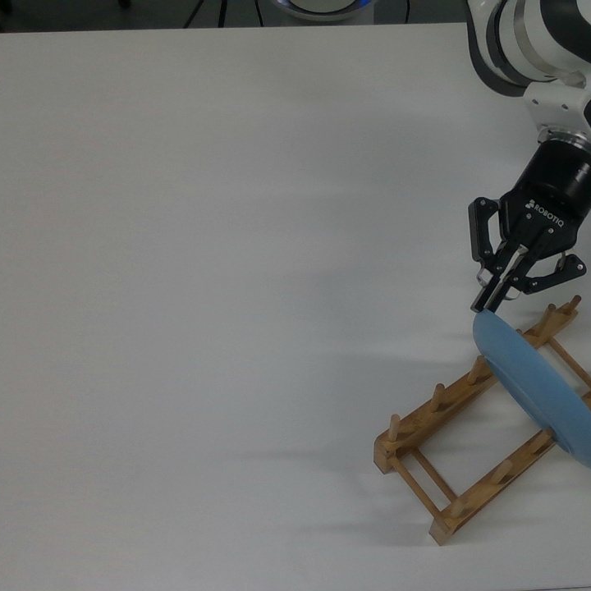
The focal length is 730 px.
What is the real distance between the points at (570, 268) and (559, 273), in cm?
1.3
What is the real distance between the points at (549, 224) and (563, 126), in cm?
9.3
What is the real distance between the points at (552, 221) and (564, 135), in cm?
8.3
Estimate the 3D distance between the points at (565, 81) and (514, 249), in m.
0.184
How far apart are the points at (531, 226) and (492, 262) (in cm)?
5.2
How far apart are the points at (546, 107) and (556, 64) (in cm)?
5.5
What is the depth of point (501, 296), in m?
0.690
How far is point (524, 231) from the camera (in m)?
0.694
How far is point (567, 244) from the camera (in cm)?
70.4
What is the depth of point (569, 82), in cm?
72.5
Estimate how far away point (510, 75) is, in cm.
76.1
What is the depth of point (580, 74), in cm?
70.5
